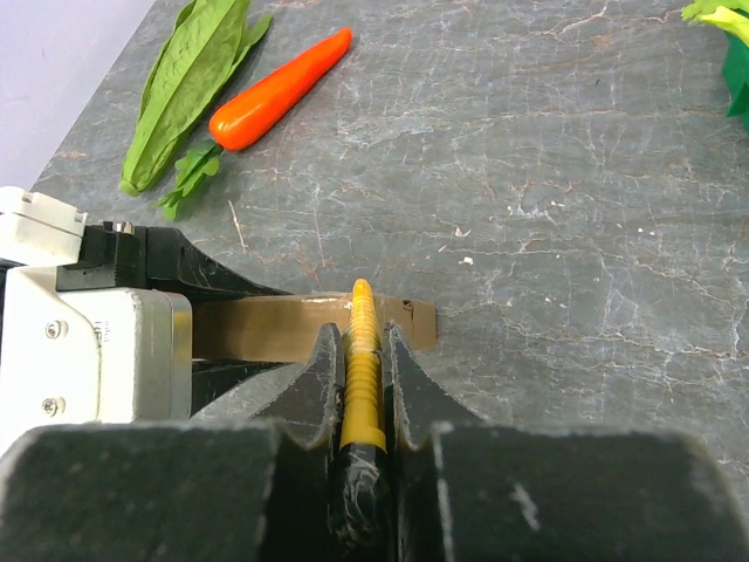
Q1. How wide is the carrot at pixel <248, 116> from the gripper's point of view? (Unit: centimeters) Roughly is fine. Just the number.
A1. 4

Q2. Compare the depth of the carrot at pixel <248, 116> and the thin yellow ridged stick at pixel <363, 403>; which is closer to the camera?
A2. thin yellow ridged stick

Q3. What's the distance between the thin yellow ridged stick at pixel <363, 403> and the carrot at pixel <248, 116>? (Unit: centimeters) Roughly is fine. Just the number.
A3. 41

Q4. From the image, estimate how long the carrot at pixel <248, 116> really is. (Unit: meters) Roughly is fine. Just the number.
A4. 0.16

